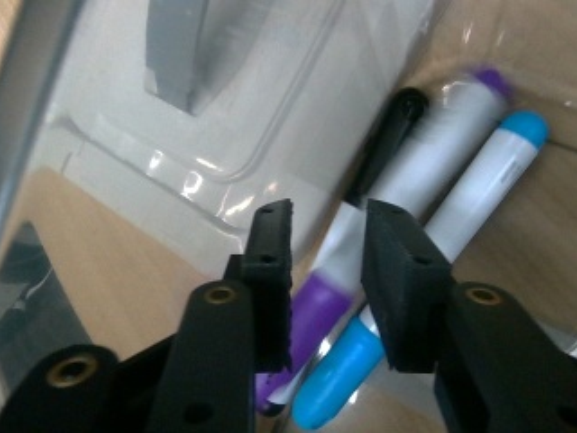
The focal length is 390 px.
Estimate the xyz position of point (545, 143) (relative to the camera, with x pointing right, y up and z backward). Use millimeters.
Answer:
(93, 26, -140)

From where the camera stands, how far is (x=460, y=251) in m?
0.136

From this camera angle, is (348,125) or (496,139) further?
(348,125)

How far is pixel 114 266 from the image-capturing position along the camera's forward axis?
19.9cm

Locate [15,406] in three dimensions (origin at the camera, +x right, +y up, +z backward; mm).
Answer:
(-35, -25, -50)

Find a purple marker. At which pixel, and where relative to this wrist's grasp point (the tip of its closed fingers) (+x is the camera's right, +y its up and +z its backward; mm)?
(412,181), offset (36, 19, -30)

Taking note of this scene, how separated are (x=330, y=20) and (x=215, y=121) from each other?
0.066 m

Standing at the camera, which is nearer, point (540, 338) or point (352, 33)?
point (540, 338)

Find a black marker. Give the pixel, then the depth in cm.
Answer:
(392,127), 14.6 cm

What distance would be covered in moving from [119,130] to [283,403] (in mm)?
148

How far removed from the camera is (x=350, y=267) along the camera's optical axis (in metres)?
0.144

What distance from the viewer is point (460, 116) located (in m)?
0.141

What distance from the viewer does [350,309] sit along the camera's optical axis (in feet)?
0.500

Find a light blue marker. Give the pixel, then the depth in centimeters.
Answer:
[458, 217], 13.1 centimeters

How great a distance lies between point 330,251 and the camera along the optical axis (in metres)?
0.149

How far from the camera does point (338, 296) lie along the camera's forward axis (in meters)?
0.147

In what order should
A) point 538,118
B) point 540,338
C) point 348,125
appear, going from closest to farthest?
point 540,338, point 538,118, point 348,125

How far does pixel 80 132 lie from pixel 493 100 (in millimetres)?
193

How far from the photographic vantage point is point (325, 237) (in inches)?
6.08

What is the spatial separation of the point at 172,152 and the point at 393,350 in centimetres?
14.3
